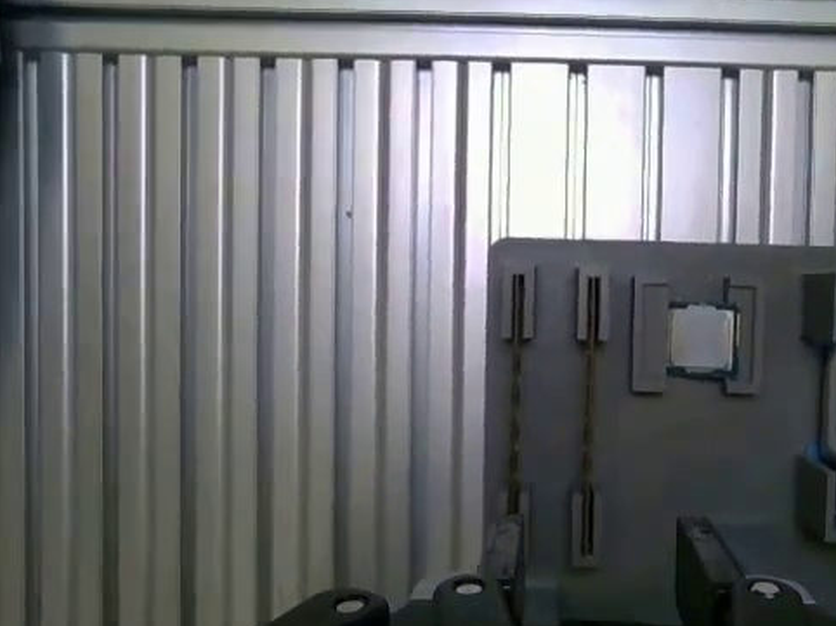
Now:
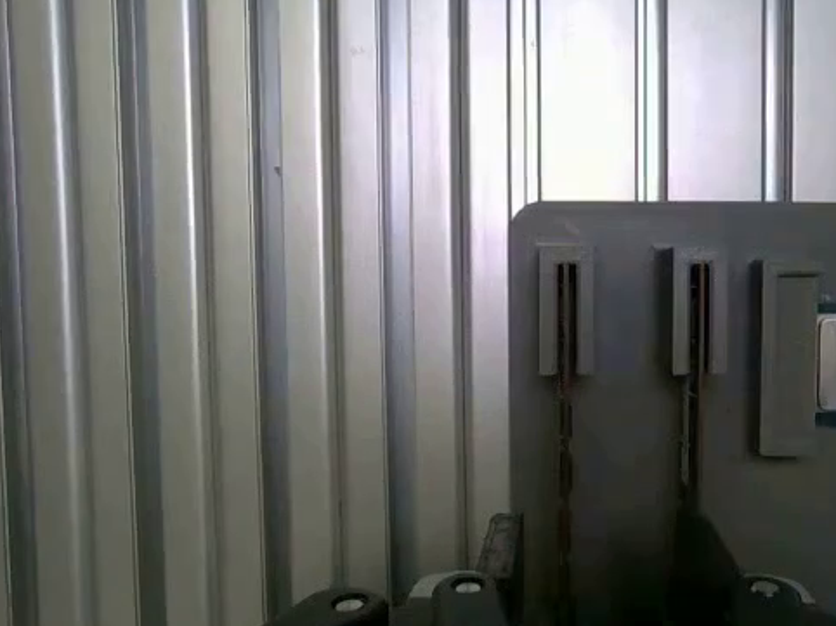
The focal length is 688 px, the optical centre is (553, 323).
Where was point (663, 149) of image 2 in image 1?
[581, 207]
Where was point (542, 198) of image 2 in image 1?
[508, 235]
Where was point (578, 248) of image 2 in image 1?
[525, 266]
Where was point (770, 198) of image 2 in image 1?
[646, 238]
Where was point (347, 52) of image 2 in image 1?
[394, 145]
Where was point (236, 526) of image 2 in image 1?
[317, 429]
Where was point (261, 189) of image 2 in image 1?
[339, 225]
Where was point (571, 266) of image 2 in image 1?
[520, 276]
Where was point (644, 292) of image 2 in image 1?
[566, 292]
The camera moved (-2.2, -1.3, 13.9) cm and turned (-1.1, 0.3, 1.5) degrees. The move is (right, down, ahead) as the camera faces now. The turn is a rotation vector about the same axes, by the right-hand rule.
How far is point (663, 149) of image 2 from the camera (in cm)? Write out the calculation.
Match in image 1: (581, 207)
Lens distortion: small
Without the rotation = (581, 207) rotated by (1.1, -0.3, -1.5) degrees = (574, 193)
Disparity in x = 574 - 663 = -89 px
Pixels from centre = 574 - 553 = 21 px
Depth = (focal length · move right - pixels from centre · move ahead) / disparity = (688 · (-2.2) - 21 · 13.9) / (-89) = (-1513.6 - 291.9) / (-89) = -1805.5 / (-89) = 20.3 cm
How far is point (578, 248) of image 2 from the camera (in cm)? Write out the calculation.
Match in image 1: (525, 266)
Lens distortion: small
Without the rotation = (525, 266) rotated by (1.1, -0.3, -1.5) degrees = (520, 253)
Disparity in x = 520 - 578 = -58 px
Pixels from centre = 520 - 553 = -33 px
Depth = (focal length · move right - pixels from centre · move ahead) / disparity = (688 · (-2.2) - (-33) · 13.9) / (-58) = (-1513.6 - (-458.7)) / (-58) = -1054.9 / (-58) = 18.2 cm
